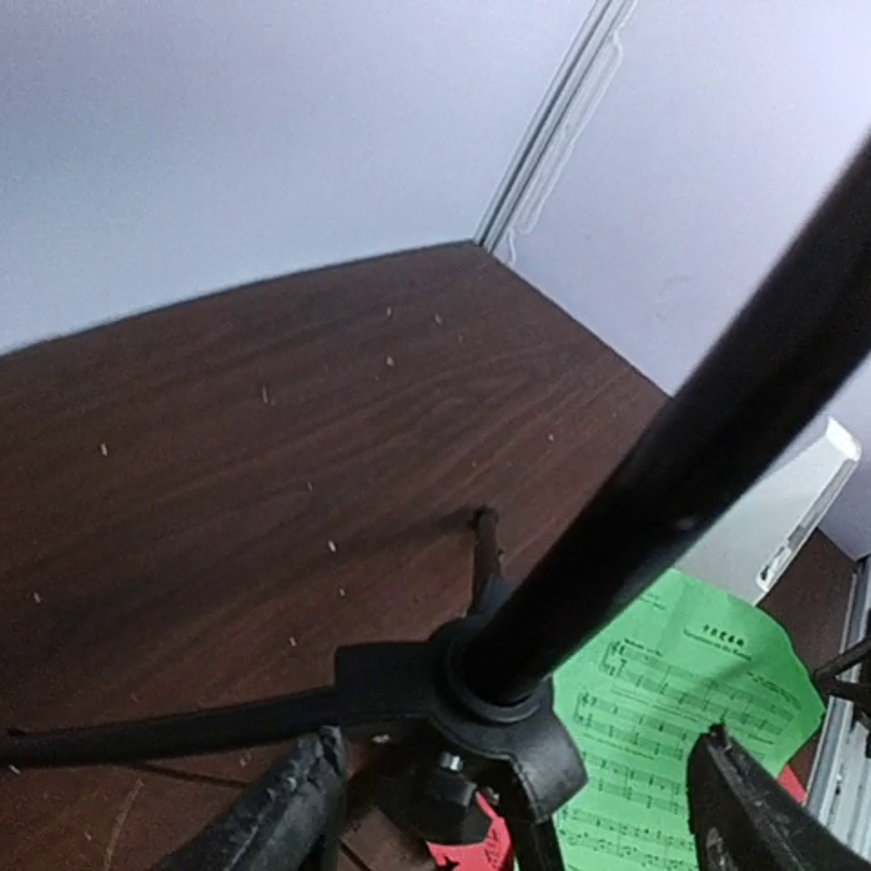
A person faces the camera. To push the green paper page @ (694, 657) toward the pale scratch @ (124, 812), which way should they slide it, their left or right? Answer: Right
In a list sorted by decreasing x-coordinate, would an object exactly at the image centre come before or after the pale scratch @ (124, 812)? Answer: Before
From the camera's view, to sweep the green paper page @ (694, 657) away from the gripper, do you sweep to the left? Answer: No
